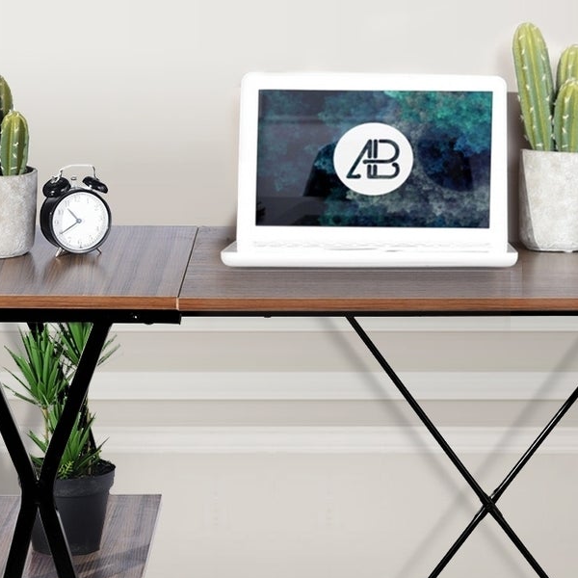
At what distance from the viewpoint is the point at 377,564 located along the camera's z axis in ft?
8.44

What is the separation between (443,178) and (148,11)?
0.66m

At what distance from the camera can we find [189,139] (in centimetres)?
250

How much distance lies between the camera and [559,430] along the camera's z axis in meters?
2.52

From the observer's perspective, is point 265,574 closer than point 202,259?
No

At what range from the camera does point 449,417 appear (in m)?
2.53

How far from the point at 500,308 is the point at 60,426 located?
1.97 ft

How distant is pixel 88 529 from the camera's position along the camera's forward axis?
2.27m

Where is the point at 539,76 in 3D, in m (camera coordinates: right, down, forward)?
(0.33, -0.28, 2.08)

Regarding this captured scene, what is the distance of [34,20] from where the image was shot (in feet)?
8.15

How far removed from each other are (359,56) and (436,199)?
482 millimetres

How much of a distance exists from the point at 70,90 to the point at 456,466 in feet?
2.75

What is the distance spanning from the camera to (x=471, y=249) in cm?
203

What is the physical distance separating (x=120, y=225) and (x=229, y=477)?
17.9 inches

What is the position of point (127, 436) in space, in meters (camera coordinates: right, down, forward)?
(-0.26, 0.24, 2.57)

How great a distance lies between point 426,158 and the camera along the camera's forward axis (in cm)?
205

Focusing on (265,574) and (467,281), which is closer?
(467,281)

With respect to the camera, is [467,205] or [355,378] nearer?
[467,205]

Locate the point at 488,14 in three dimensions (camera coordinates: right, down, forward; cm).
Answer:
(31, -42, 243)

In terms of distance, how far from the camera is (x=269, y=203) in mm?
2060

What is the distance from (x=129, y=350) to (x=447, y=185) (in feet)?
2.36
